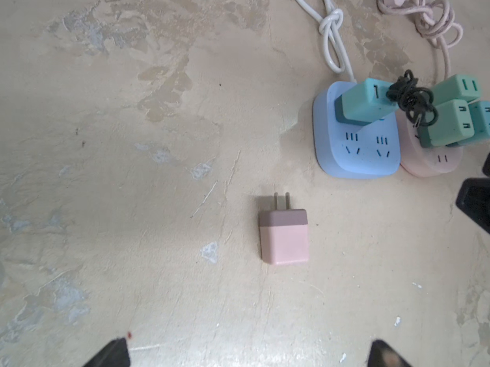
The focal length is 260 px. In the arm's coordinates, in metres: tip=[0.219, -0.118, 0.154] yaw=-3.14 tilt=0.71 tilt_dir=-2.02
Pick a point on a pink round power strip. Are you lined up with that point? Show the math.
Pink round power strip: at (434, 164)
Spot straight below the gripper: (186, 263)
Gap right in the image ≈ 0.290 m
Gap up in the image ≈ 0.096 m
Image right, in the arm's axes = (cos(yaw), sin(yaw)) = (cos(-3.14), sin(-3.14)) = (-1.000, -0.002)
Image up, in the arm's axes = (-sin(yaw), cos(yaw)) = (0.002, -1.000)
Move = gap right × image right + gap up × image up = 0.290 × (-1.000, -0.002) + 0.096 × (0.002, -1.000) = (-0.290, -0.097) m
Goal = tip + move = (0.219, -0.118) + (-0.290, -0.097) = (-0.071, -0.215) m
Distance to move = √((-0.290)² + (-0.097)²) = 0.306 m
Lined up (within 0.02 m)? 0.306 ≥ 0.02, so no
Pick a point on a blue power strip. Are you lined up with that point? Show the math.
Blue power strip: at (357, 151)
Spot straight below the gripper: (186, 263)
Gap right in the image ≈ 0.171 m
Gap up in the image ≈ 0.102 m
Image right, in the arm's axes = (cos(yaw), sin(yaw)) = (cos(-3.14), sin(-3.14)) = (-1.000, -0.002)
Image up, in the arm's axes = (-sin(yaw), cos(yaw)) = (0.002, -1.000)
Move = gap right × image right + gap up × image up = 0.171 × (-1.000, -0.002) + 0.102 × (0.002, -1.000) = (-0.171, -0.102) m
Goal = tip + move = (0.219, -0.118) + (-0.171, -0.102) = (0.048, -0.220) m
Distance to move = √((-0.171)² + (-0.102)²) = 0.199 m
Lined up (within 0.02 m)? 0.199 ≥ 0.02, so no
